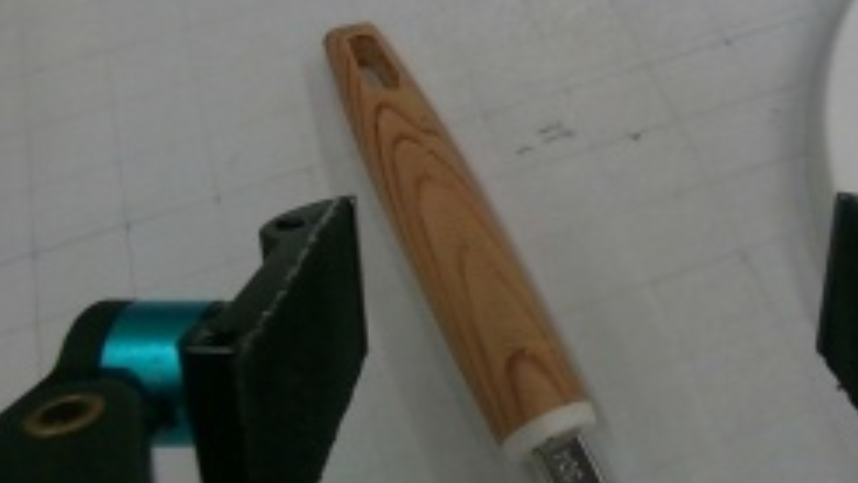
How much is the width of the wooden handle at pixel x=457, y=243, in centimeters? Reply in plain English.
roughly 2.0 cm

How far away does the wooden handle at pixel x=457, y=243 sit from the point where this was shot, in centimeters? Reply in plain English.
Roughly 16.0 cm from the viewpoint.

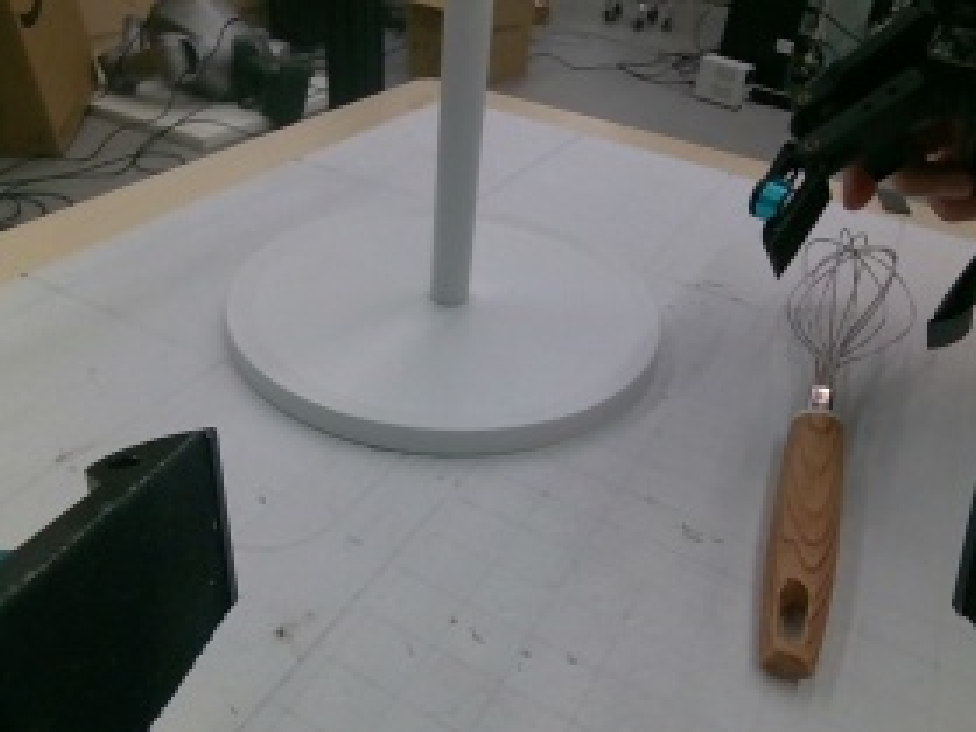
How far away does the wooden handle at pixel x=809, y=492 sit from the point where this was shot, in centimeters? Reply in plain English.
Roughly 27.7 cm from the viewpoint.

